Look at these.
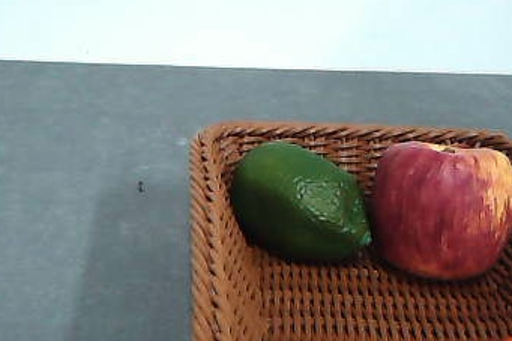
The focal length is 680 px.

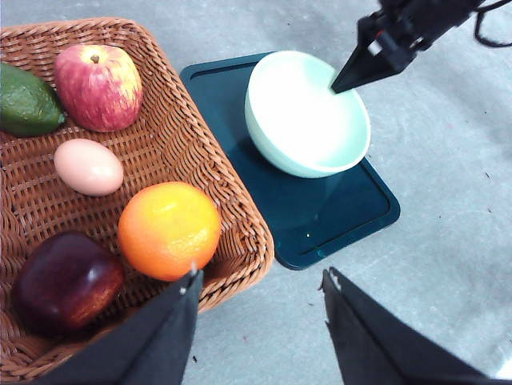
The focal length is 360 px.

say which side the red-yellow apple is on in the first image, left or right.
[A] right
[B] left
[A]
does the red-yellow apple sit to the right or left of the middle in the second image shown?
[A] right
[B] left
[B]
